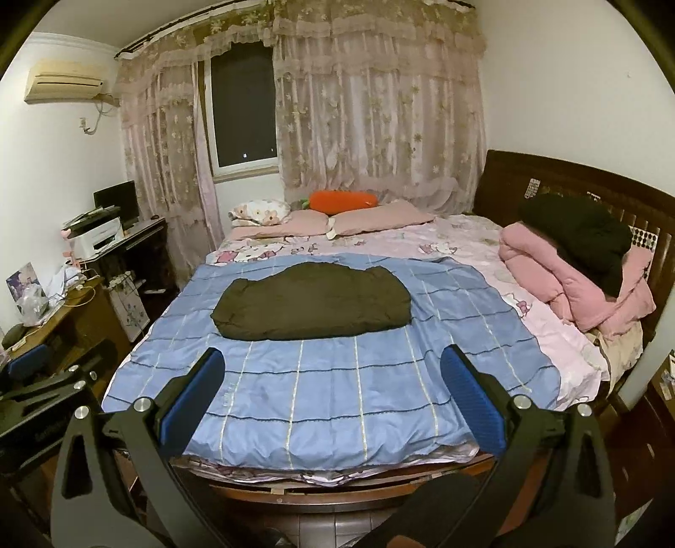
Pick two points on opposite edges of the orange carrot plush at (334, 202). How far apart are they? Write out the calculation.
True span ~ 50.2 cm
Opposite edges: (309, 202), (377, 202)
Apparent span = 377 - 309 = 68 px
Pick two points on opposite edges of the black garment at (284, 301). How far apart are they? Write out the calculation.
True span ~ 62.6 cm
Opposite edges: (215, 307), (409, 293)
Apparent span = sqrt((409 - 215)**2 + (307 - 293)**2) = 195 px
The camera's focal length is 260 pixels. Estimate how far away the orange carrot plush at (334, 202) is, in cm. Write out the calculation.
Depth = focal length * true span / apparent span = 260 * 50.2 / 68 = 191.9 cm
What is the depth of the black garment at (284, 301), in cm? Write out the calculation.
Depth = focal length * true span / apparent span = 260 * 62.6 / 195 = 83.5 cm
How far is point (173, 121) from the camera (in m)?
1.448
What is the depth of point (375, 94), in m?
1.547
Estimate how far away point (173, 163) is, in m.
1.601
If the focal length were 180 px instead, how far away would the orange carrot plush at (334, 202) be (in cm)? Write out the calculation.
Depth = focal length * true span / apparent span = 180 * 50.2 / 68 = 132.9 cm
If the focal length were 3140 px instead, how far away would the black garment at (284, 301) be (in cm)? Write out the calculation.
Depth = focal length * true span / apparent span = 3140 * 62.6 / 195 = 1008.0 cm
